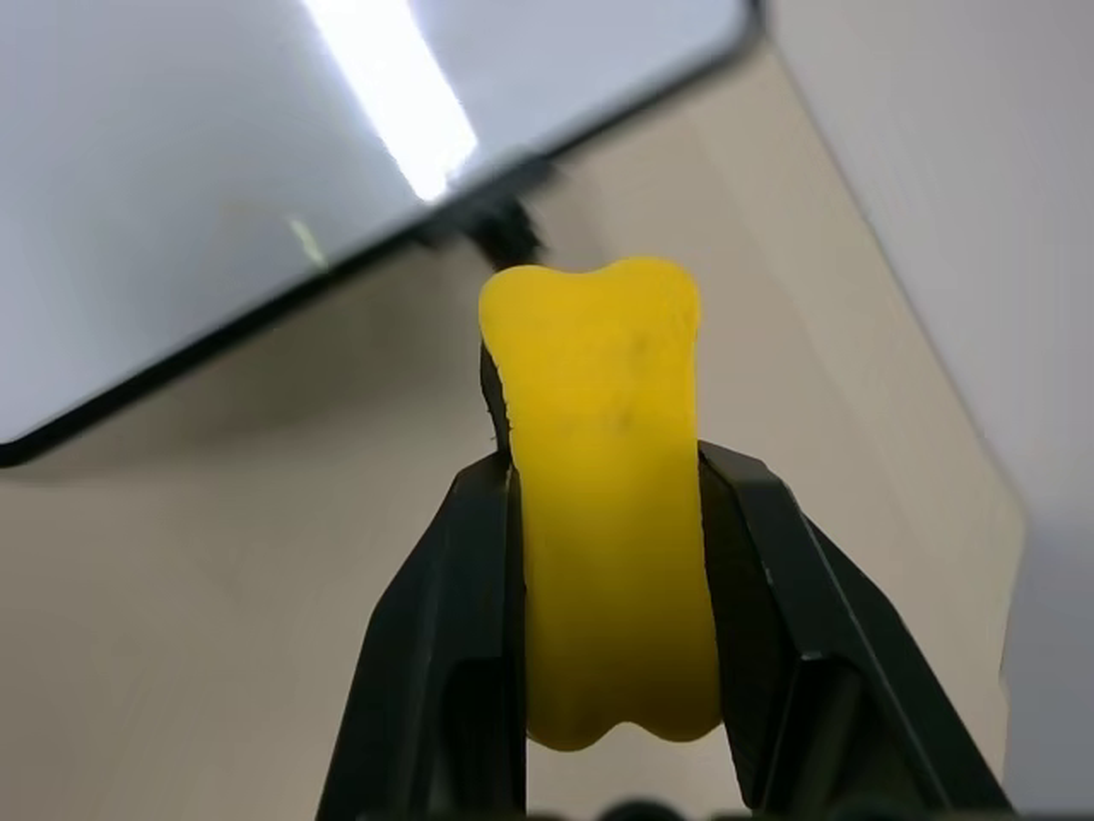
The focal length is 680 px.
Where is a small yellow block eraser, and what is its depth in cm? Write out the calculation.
Pixel: (590, 349)
Edge pixels: (586, 274), (620, 723)
Span in the image = √((620 - 586)² + (723 - 274)²) = 450 px
Actual span ≈ 5.7 cm
Depth = focal length × actual span / span in the image = 680 × 5.7 / 450 = 8.6 cm
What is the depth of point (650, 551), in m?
0.083
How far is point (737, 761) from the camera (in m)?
0.073
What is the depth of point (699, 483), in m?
0.088
